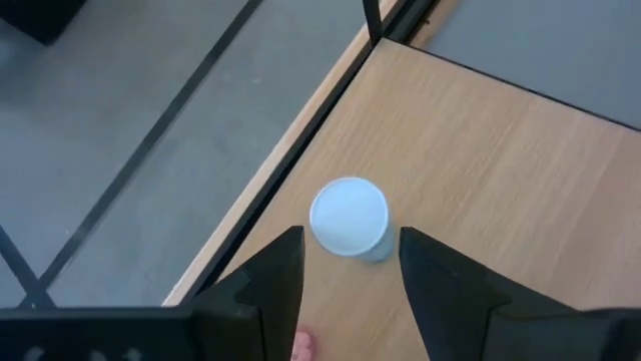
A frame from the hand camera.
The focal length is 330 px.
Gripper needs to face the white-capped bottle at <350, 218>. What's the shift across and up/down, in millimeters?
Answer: I'd say 2 mm to the left and 9 mm up.
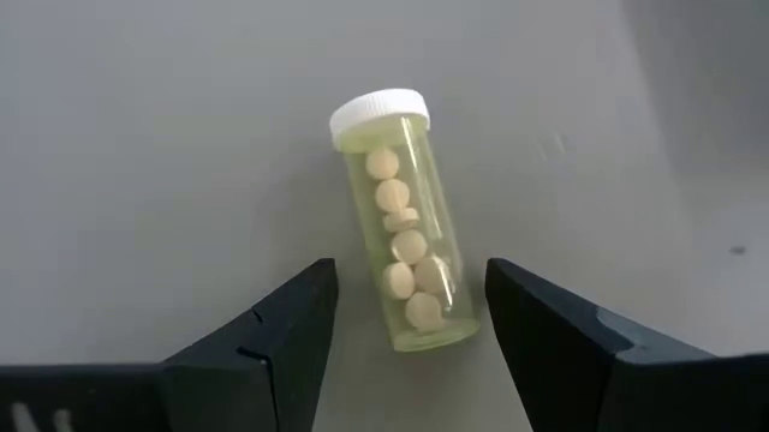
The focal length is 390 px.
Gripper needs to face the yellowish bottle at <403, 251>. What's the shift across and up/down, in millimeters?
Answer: I'd say 5 mm to the left and 12 mm up.
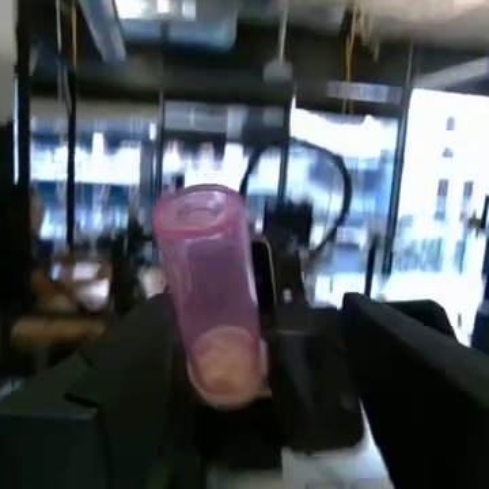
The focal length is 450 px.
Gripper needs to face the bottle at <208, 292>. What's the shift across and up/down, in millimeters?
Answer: I'd say 15 mm to the left and 4 mm up.
